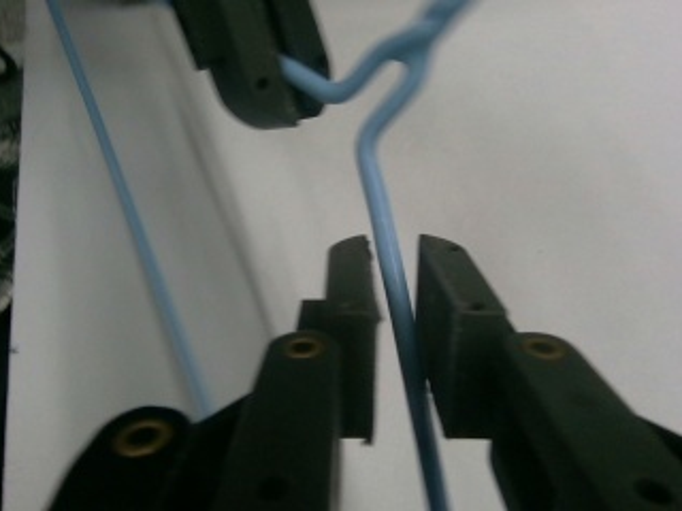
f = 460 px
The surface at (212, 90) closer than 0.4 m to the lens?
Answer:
yes
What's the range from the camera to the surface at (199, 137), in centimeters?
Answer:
25.4
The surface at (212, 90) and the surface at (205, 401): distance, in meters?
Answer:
0.171
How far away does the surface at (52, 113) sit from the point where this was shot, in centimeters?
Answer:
25.9
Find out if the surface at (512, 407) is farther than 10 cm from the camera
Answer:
no
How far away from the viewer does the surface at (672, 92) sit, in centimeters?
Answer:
26.7
